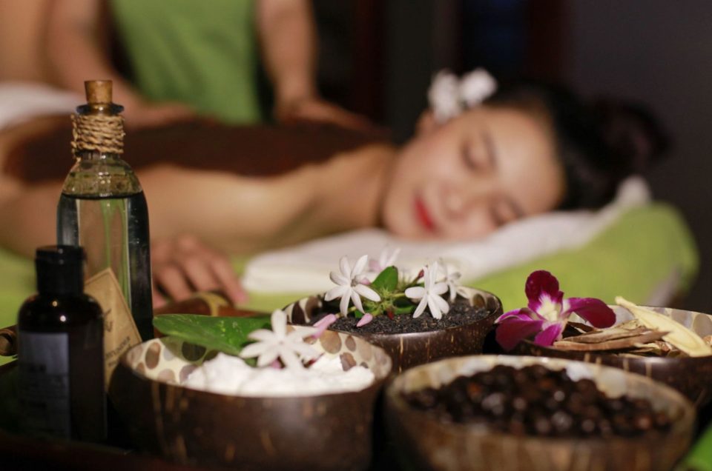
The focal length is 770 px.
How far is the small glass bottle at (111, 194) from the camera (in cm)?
64.6
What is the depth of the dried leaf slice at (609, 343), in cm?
62.4
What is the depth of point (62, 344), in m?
0.545
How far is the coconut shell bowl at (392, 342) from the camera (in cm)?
62.9
